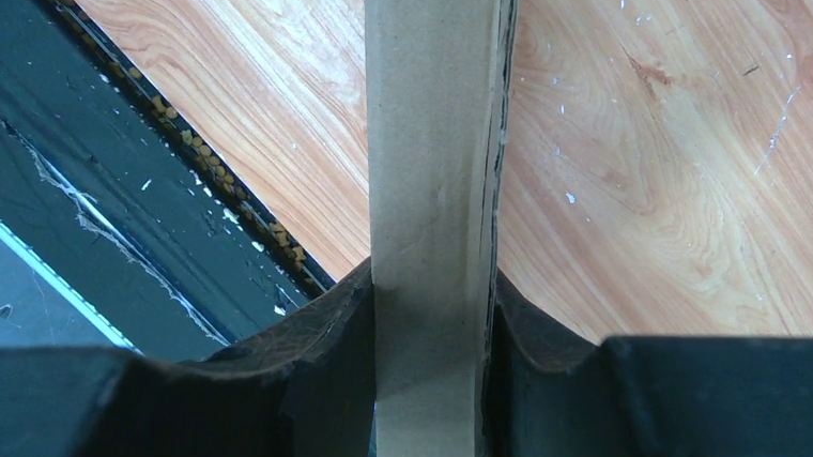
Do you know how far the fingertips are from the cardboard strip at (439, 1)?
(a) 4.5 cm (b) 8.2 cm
b
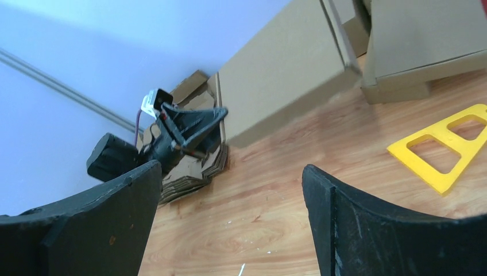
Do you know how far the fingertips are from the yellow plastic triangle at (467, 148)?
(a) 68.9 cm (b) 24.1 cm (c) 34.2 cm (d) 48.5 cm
c
